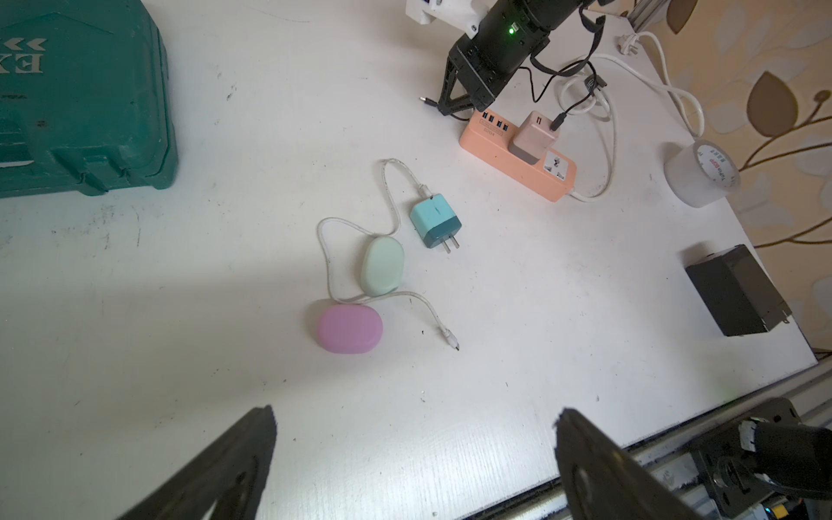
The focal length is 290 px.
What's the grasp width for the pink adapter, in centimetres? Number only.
4.2
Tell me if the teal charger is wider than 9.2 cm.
nope
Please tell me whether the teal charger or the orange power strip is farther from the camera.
orange power strip
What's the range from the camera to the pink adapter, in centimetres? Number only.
33.3
